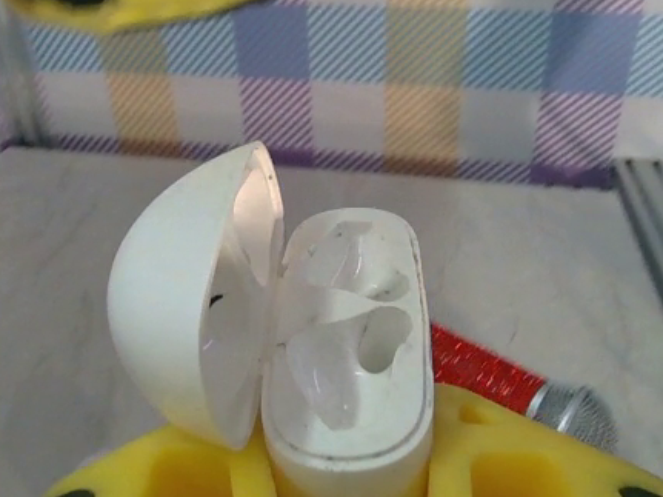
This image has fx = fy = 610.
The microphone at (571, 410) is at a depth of 0.326 m.
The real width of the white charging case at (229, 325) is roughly 0.041 m.
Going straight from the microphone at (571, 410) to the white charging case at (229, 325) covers 0.307 m.
